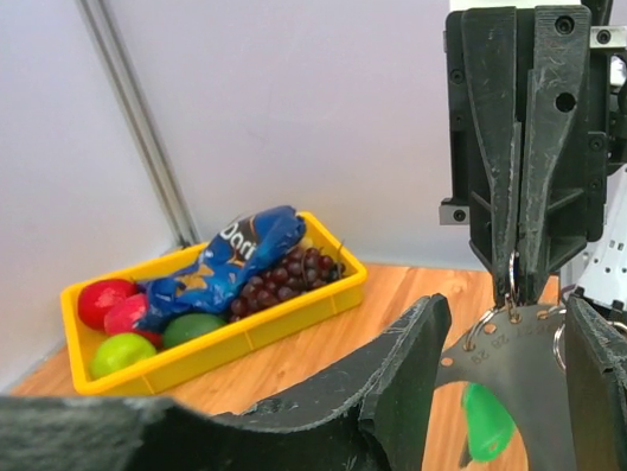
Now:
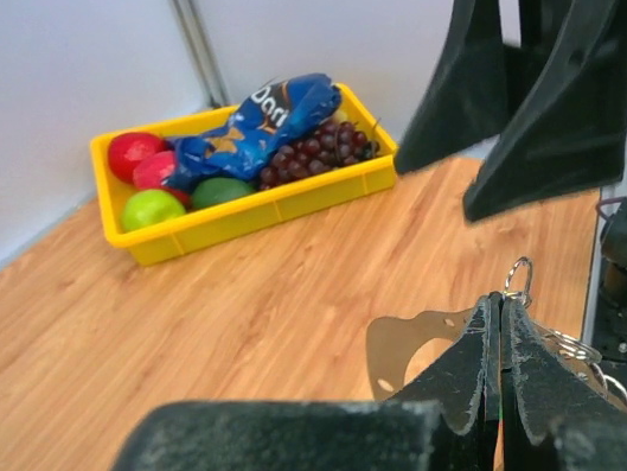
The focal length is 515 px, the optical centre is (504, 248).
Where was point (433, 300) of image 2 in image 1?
hidden
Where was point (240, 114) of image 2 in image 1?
[209, 251]
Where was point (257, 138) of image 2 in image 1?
[227, 272]
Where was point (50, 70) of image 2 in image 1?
[25, 231]
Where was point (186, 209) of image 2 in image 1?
[157, 349]
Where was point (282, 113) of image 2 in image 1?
[250, 246]
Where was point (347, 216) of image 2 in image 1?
[318, 337]
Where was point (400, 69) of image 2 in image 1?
[360, 194]
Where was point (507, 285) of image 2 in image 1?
hidden
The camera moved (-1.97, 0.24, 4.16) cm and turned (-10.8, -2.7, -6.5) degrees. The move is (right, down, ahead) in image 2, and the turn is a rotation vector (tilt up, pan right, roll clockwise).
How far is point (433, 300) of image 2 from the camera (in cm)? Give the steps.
In image 1: hidden, so can't triangulate
Depth ≈ 62.9 cm
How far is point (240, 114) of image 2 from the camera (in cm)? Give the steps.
In image 1: (209, 251)
Lens distortion: small
Corrected for the turn = (209, 251) rotated by (10.8, 2.7, 6.5) degrees = (241, 122)
Disparity in y = 122 - 114 = 8 px, too small to triangulate
Depth ≈ 76.8 cm
